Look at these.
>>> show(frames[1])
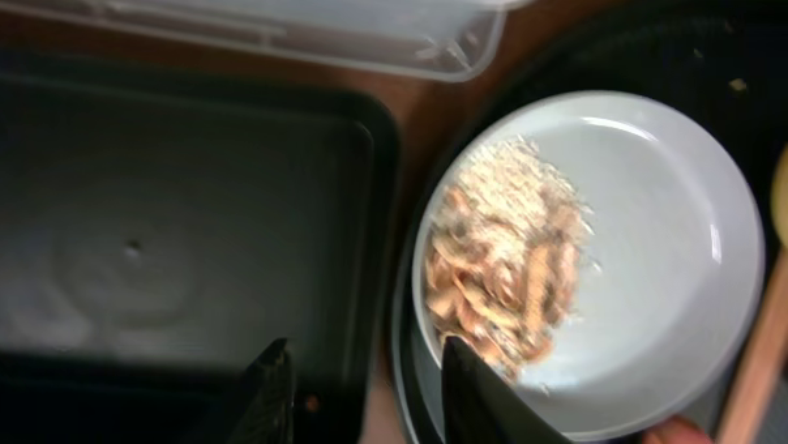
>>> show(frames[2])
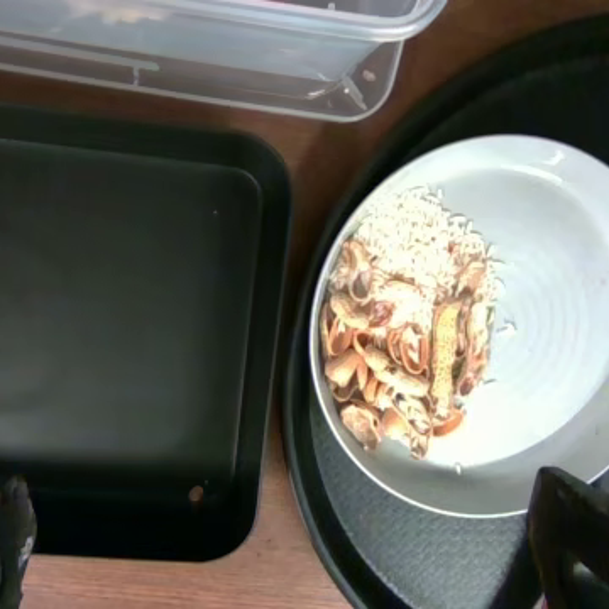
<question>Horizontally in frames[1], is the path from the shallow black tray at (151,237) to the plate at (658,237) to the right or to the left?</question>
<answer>Right</answer>
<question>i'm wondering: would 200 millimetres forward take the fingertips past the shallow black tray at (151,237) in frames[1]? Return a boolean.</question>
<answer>True</answer>
